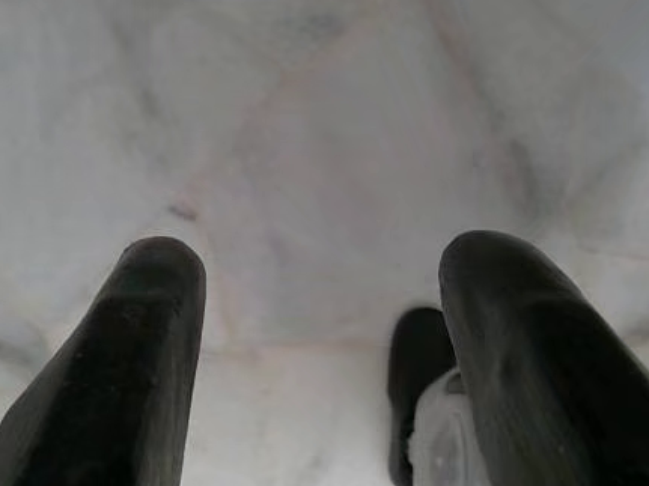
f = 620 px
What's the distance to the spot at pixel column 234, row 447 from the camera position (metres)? 0.614 metres
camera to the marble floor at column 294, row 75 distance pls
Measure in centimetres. 62.4 centimetres
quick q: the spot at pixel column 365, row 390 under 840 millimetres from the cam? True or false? true
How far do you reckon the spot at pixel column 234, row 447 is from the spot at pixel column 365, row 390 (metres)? 0.145 metres
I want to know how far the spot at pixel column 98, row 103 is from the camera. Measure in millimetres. 617 millimetres
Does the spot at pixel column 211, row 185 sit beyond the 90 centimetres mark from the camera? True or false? false
